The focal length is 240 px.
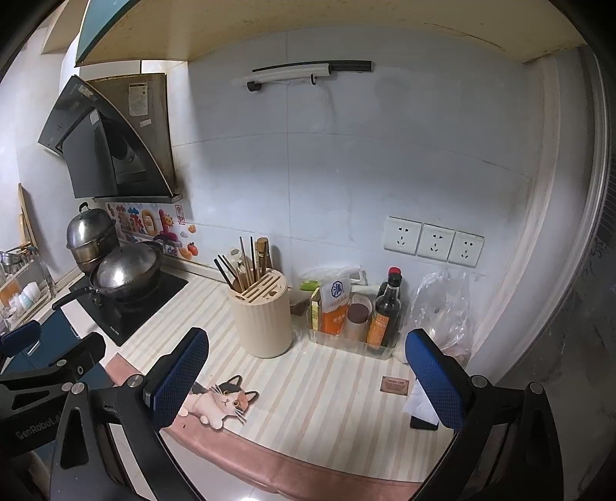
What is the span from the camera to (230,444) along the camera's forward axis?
1.274ft

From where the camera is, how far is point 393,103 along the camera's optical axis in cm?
40.9

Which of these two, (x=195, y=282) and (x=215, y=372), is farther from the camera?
(x=195, y=282)

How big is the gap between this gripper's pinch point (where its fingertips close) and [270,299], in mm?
400

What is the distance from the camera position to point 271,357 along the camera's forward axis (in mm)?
606

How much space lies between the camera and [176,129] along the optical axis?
24.24 inches

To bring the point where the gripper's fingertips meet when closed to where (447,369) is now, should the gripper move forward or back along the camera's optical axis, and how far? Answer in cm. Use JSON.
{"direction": "back", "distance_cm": 5.4}

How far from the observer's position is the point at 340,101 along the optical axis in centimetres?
44.5

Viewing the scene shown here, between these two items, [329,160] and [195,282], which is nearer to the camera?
[329,160]

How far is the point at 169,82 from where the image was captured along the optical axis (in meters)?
0.522

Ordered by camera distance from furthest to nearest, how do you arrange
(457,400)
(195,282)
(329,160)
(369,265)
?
(195,282), (369,265), (329,160), (457,400)

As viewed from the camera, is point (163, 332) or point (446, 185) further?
point (163, 332)

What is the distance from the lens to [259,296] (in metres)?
0.526

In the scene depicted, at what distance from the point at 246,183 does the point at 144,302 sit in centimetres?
60.2

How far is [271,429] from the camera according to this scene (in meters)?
0.432

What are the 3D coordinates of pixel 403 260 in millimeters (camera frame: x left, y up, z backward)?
(-257, 4, -599)

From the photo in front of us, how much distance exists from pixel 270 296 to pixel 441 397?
1.608 feet

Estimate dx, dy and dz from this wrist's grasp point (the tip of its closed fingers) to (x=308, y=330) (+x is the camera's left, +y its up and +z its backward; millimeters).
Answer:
(-5, -163, -553)

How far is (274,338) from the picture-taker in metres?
0.572

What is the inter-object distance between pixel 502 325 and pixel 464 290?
0.489 ft

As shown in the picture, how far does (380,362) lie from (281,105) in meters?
0.716

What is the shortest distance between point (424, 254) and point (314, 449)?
0.537 metres

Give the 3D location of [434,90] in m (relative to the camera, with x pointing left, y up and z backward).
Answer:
(-0.275, 0.370, -0.358)

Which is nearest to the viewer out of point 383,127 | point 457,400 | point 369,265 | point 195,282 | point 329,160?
point 457,400

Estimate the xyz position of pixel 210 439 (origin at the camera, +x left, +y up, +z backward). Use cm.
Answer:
(21.6, -39.9, -39.1)

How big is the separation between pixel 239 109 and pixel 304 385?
0.740 metres

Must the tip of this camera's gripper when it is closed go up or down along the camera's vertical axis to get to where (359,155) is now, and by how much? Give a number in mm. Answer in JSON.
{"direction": "up", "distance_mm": 282}
